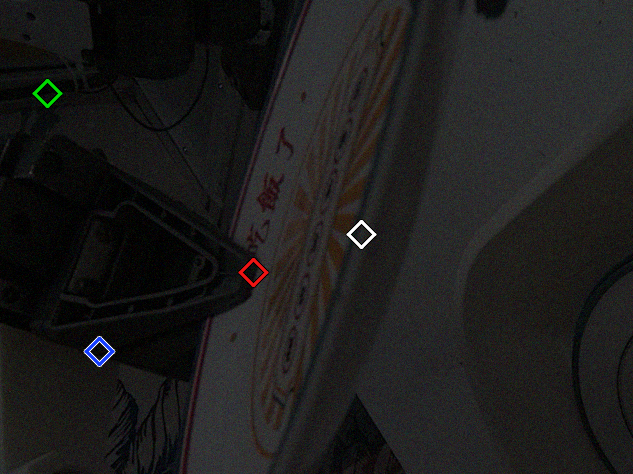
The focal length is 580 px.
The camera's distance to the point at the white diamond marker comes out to 0.080 metres.
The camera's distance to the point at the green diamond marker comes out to 0.876 metres.
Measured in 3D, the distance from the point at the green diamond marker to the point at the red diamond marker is 0.749 metres.
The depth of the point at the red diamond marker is 0.212 metres.
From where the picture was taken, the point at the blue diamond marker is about 0.253 metres away.
